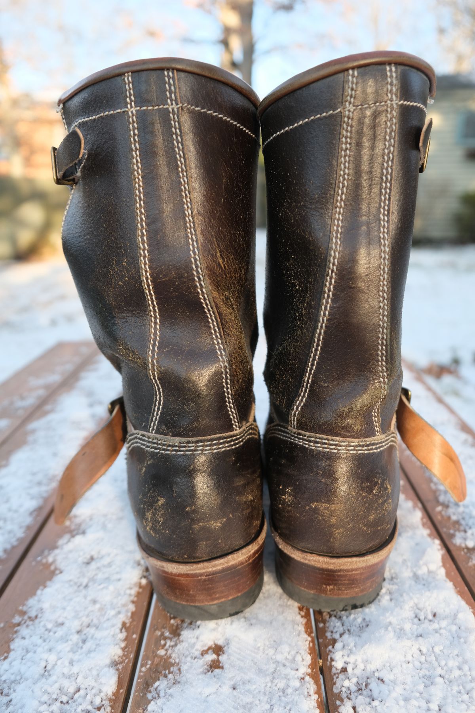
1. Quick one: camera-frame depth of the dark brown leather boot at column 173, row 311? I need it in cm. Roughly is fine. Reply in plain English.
The dark brown leather boot at column 173, row 311 appears at a camera distance of 30cm.
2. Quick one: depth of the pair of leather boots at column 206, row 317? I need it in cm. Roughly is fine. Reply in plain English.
The pair of leather boots at column 206, row 317 appears at a camera distance of 30cm.
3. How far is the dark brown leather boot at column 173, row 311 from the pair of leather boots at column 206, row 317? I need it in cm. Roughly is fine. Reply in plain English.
The 3D distance between the dark brown leather boot at column 173, row 311 and the pair of leather boots at column 206, row 317 comes to 2cm.
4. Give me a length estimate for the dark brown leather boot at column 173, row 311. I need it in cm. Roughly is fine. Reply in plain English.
The estimated length of the dark brown leather boot at column 173, row 311 is 30cm.
